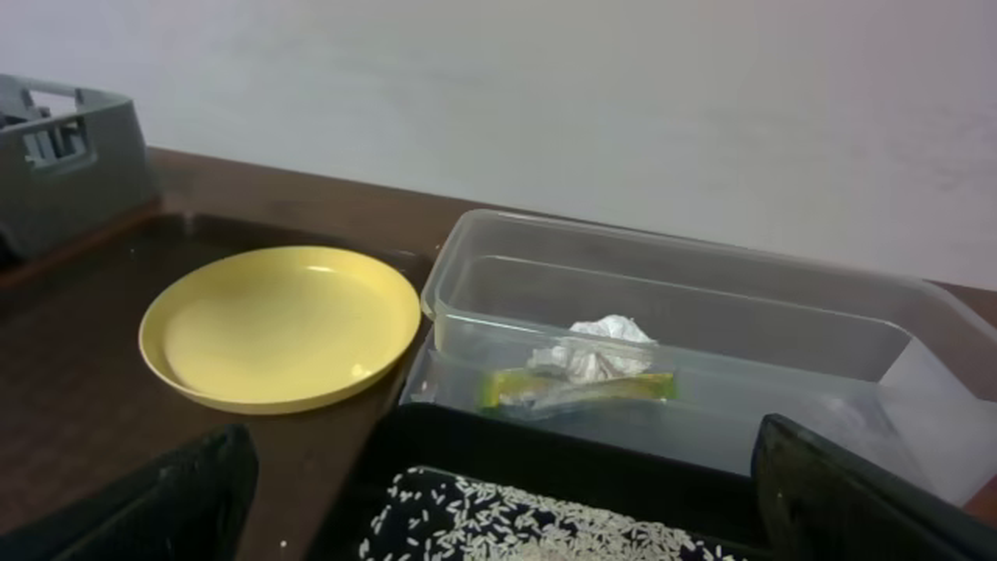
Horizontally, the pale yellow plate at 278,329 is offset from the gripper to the left.
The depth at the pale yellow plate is 14.4 inches.
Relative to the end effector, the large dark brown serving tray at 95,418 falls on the left.
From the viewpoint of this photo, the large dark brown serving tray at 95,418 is 11.4 inches away.
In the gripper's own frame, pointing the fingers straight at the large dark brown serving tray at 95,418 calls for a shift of 9.1 inches left and 4.8 inches down.
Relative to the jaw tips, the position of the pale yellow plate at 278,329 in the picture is higher.
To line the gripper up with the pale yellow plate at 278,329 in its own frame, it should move 6.3 inches left and 4.5 inches down.
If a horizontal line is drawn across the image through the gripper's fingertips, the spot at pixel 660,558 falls below it.
